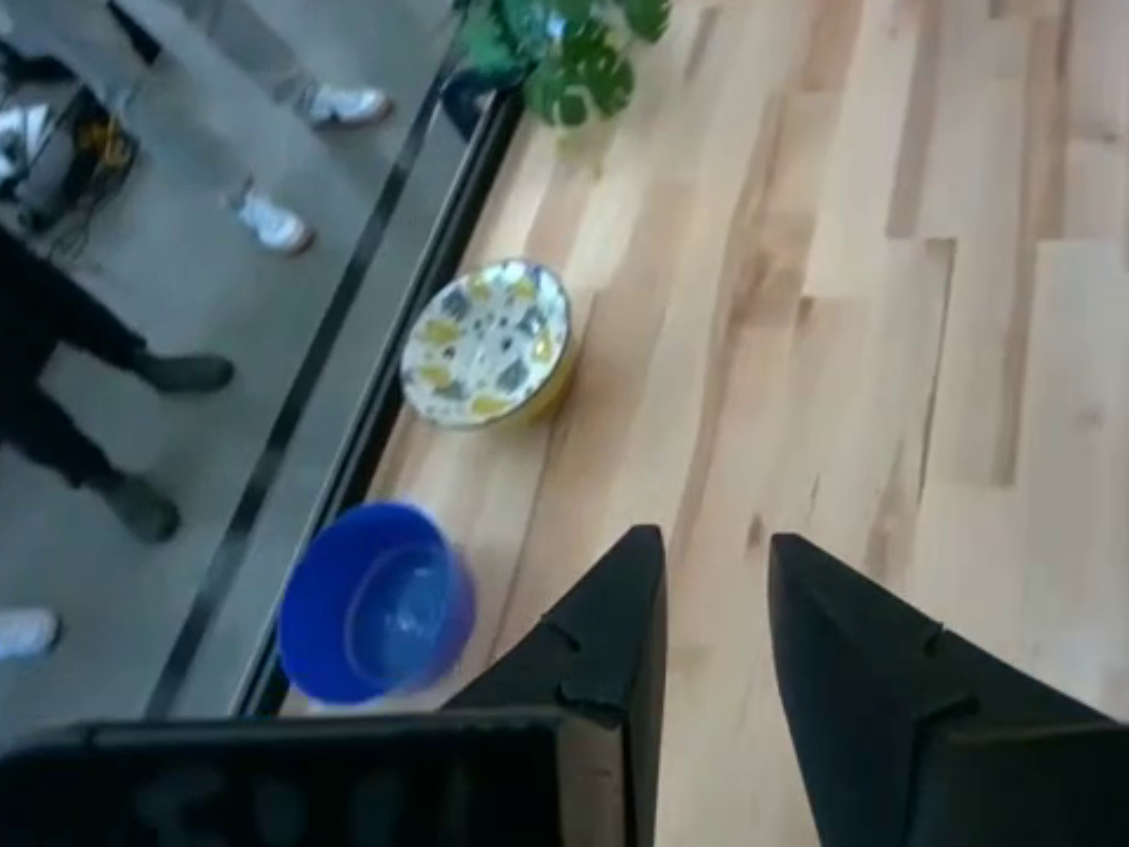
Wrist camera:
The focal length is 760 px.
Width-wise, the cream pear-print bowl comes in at 11.3 cm.
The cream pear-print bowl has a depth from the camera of 52.8 cm.
